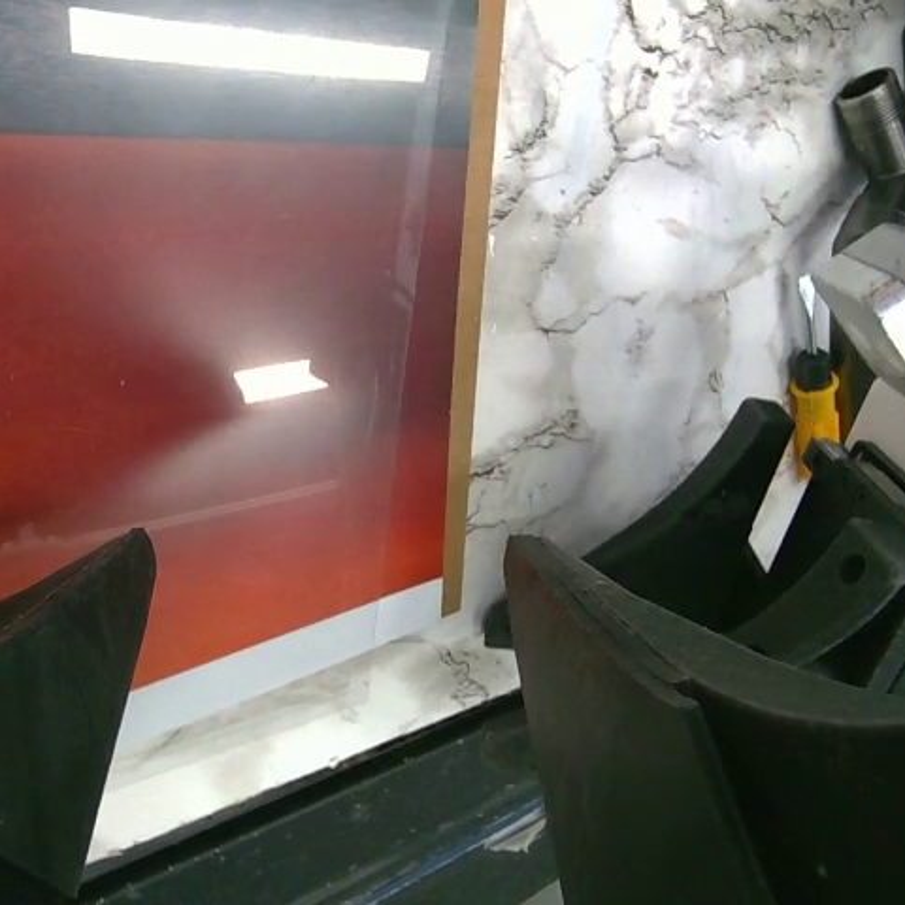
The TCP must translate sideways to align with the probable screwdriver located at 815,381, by 213 mm right.
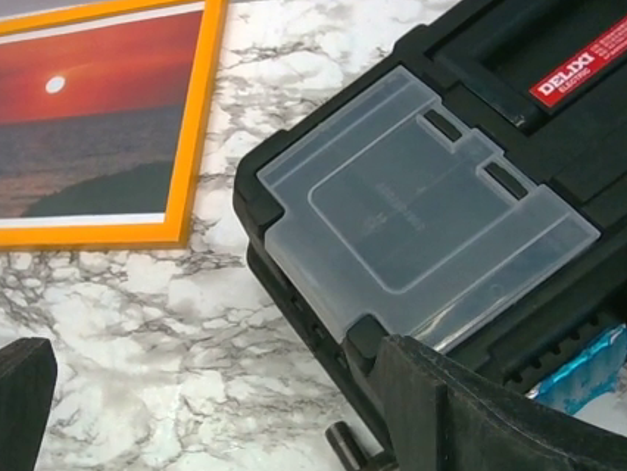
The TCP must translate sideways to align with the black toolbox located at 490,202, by 129 mm right.
